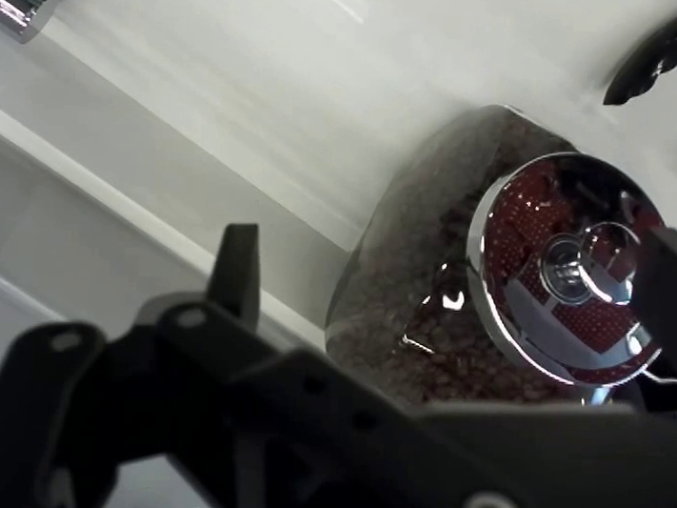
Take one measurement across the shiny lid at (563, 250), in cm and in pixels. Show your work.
Physical span ≈ 12.4 cm
Endpoints: (560, 380), (567, 154)
Span in the image = √((567 - 560)² + (380 - 154)²) = 226 px
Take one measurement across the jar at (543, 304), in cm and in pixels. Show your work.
Physical span ≈ 19.1 cm
Endpoints: (375, 211), (649, 363)
Span in the image = √((649 - 375)² + (363 - 211)²) = 313 px
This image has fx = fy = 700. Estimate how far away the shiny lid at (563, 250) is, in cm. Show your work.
Depth = focal length × physical span / span in the image = 700 × 12.4 / 226 = 38.4 cm
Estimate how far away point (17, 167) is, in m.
0.460
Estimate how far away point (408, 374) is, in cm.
43.4
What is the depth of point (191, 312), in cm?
11.6
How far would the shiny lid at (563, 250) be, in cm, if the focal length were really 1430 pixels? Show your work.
Depth = focal length × physical span / span in the image = 1430 × 12.4 / 226 = 78.5 cm
